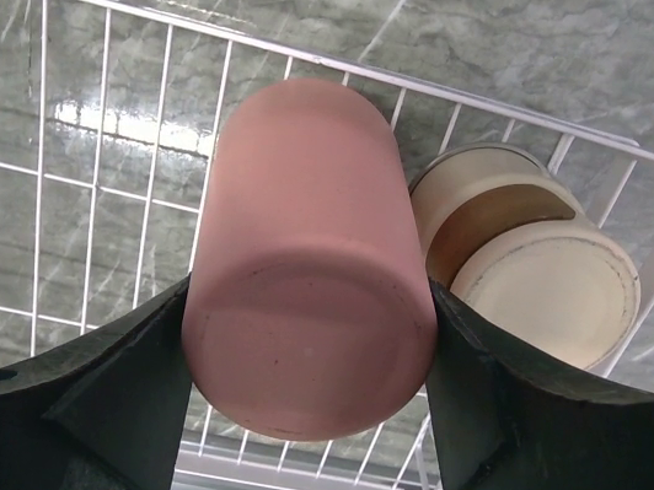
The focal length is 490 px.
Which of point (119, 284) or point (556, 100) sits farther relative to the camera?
point (119, 284)

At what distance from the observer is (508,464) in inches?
2.94

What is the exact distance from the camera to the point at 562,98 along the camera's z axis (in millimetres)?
258

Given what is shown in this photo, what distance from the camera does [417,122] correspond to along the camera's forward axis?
0.867 ft

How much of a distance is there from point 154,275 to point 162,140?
89 millimetres

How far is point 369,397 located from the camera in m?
0.121

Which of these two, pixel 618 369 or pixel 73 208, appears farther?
pixel 618 369

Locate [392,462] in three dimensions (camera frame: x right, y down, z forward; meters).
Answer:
(0.051, 0.168, 0.376)

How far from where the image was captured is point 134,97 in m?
0.260

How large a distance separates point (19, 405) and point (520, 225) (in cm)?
14.1

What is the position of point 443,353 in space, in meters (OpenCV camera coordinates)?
(0.027, 0.025, 0.112)

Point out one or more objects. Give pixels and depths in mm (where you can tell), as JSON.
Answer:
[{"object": "white wire dish rack", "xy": [71, 172]}, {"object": "pink cup", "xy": [307, 258], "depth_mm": 103}]

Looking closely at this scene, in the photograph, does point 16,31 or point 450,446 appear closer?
point 450,446

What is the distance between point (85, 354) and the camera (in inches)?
3.46

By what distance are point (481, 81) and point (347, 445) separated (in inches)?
10.74

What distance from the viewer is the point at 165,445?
114 millimetres

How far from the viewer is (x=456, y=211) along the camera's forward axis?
0.583 feet

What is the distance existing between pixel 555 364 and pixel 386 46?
0.205 meters
